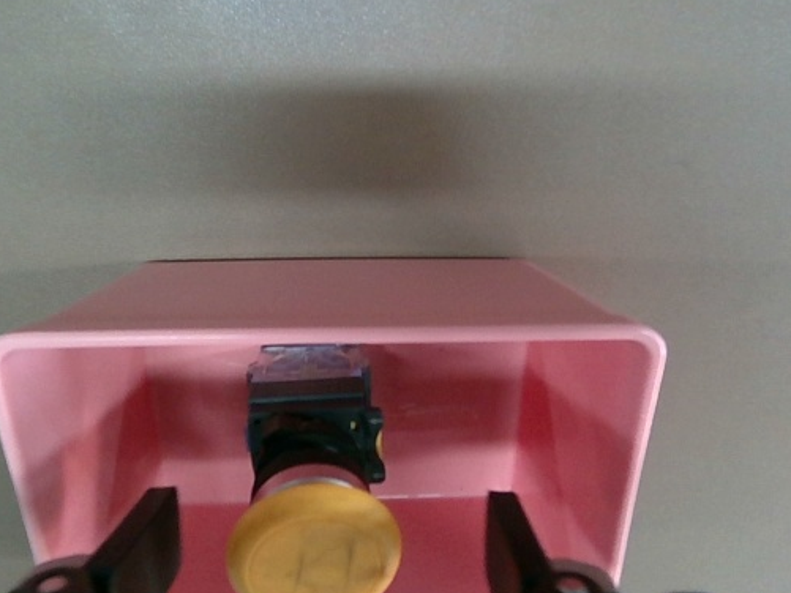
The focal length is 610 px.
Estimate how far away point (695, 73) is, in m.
0.179
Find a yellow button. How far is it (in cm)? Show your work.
Pixel: (313, 549)
Opposite edges: (228, 552), (400, 552)
Apparent size = 400 - 228 = 172 px
Actual size ≈ 3.7 cm
Distance from the camera = focal length * actual size / apparent size = 610 * 3.7 / 172 = 13.1 cm
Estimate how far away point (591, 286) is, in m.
0.201
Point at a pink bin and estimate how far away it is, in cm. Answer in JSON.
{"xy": [512, 387], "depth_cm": 21.1}
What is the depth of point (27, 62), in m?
0.168
